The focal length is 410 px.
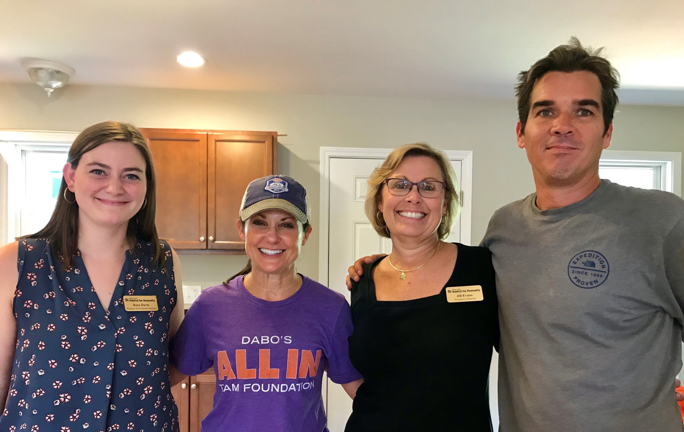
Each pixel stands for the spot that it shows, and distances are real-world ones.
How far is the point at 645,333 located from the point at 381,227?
3.03 feet

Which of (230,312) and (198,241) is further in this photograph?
(198,241)

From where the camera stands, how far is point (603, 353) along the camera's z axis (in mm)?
1158

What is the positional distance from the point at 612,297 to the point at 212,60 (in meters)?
2.60

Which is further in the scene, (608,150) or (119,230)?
(608,150)

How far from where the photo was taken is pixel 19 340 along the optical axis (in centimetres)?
125

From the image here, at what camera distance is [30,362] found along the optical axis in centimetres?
121

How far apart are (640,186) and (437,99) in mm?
2100

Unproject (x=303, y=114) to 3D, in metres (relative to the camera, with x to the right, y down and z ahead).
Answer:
(-0.32, -0.84, 3.42)

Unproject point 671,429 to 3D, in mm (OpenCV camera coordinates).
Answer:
(917, 594, 1149)

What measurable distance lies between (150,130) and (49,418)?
232 centimetres

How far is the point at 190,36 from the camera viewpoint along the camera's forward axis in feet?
7.87

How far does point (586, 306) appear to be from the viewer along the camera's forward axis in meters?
1.18

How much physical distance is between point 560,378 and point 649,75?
9.13 feet

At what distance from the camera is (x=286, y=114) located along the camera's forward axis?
3.41 m

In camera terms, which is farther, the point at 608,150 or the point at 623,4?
the point at 608,150

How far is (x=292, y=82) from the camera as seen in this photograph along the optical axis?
124 inches

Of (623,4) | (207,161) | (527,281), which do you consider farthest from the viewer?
(207,161)

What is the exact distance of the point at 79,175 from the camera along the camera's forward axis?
4.40 feet

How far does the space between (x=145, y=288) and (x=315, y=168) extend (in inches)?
85.6

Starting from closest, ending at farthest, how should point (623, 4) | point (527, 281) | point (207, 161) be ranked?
point (527, 281), point (623, 4), point (207, 161)

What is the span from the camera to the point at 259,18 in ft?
7.13

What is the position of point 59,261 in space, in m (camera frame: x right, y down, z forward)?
(-0.91, 0.15, 1.33)
